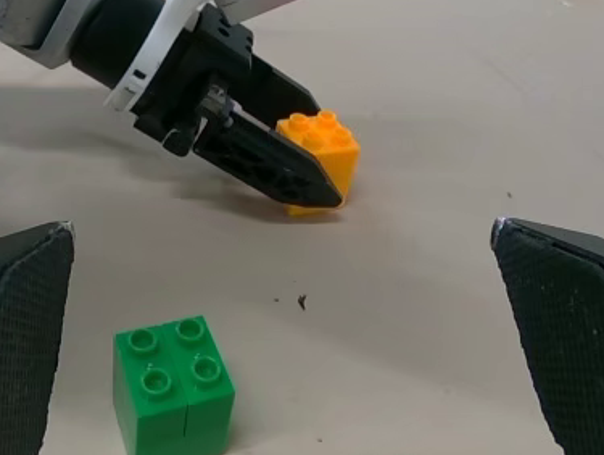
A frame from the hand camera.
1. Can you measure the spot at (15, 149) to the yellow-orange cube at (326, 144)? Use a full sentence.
Between the spot at (15, 149) and the yellow-orange cube at (326, 144), the distance is 156 millimeters.
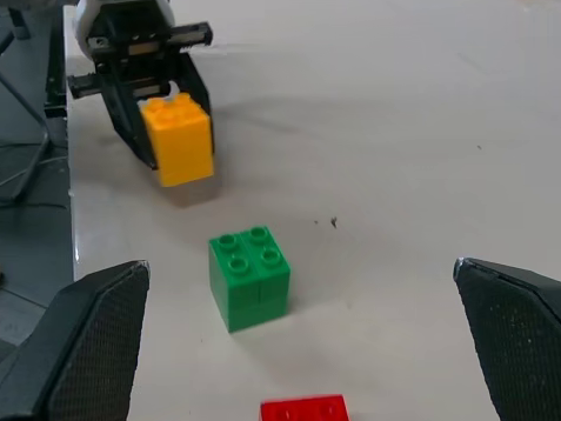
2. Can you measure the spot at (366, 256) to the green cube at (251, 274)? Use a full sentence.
Between the spot at (366, 256) and the green cube at (251, 274), the distance is 83 millimeters.
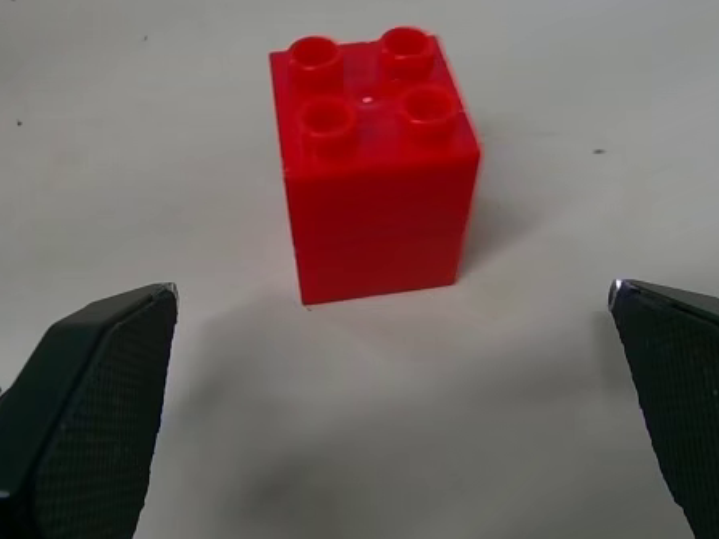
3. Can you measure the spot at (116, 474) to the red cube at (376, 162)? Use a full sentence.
Between the spot at (116, 474) and the red cube at (376, 162), the distance is 55 millimeters.
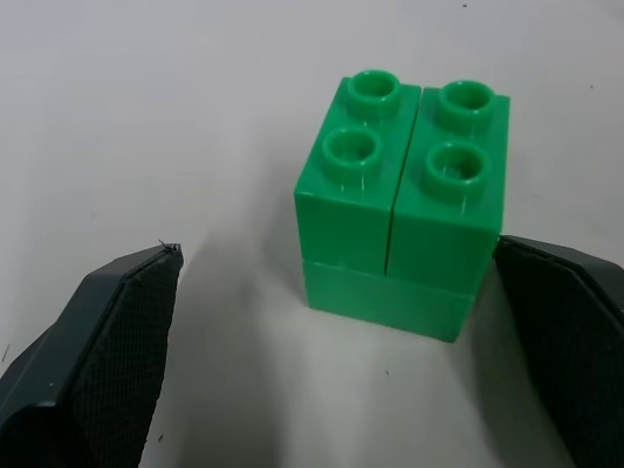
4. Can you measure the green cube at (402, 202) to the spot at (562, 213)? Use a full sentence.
Between the green cube at (402, 202) and the spot at (562, 213), the distance is 61 millimeters.
